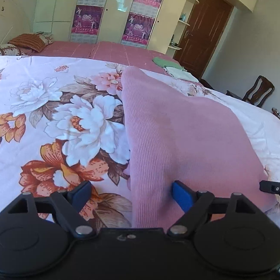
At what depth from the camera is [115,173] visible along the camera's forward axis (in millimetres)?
165

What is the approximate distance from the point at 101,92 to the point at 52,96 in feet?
0.277

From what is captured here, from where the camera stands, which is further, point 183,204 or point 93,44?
point 93,44

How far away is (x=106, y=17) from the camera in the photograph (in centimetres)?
168.3

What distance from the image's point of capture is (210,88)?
116.85 inches

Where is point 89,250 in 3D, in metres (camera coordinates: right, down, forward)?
(-0.017, 0.039, 0.045)

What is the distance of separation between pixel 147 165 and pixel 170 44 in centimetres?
274.6

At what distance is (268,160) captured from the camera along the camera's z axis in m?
0.291

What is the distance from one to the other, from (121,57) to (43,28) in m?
1.499

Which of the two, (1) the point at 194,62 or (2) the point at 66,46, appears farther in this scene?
(1) the point at 194,62

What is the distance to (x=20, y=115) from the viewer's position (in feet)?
0.587

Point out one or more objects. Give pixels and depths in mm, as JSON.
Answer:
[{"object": "pink ribbed knit garment", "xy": [179, 140], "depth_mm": 181}, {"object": "floral white bedsheet", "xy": [17, 107], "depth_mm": 186}]

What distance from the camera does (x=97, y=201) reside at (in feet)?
0.444

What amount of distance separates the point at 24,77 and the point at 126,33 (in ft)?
7.099

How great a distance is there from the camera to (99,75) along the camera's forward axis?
310mm

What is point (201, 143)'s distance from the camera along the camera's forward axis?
19.4 cm

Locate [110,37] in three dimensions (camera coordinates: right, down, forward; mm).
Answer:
(-391, -1450, 1902)
